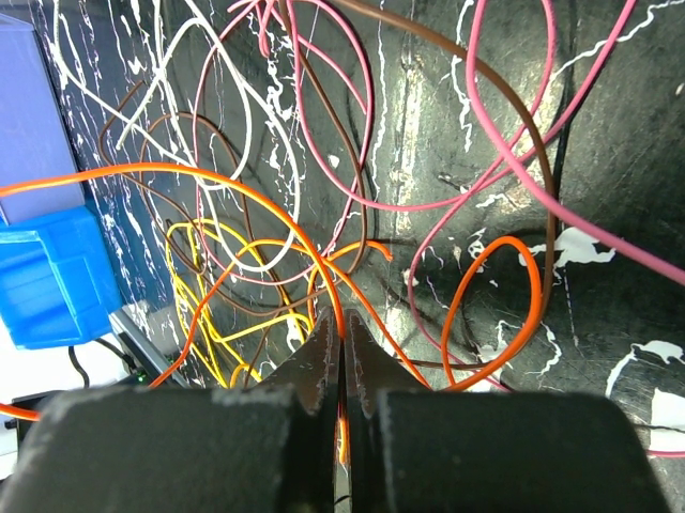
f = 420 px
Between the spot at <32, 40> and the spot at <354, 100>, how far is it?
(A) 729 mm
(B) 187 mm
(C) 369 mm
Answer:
C
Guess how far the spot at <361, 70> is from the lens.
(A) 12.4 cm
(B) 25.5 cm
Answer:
A
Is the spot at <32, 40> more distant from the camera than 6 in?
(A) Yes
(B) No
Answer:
A
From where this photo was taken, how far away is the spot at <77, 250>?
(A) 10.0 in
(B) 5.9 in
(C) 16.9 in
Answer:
C
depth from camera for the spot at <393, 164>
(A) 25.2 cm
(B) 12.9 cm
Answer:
B
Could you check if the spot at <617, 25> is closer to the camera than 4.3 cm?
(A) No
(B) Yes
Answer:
A
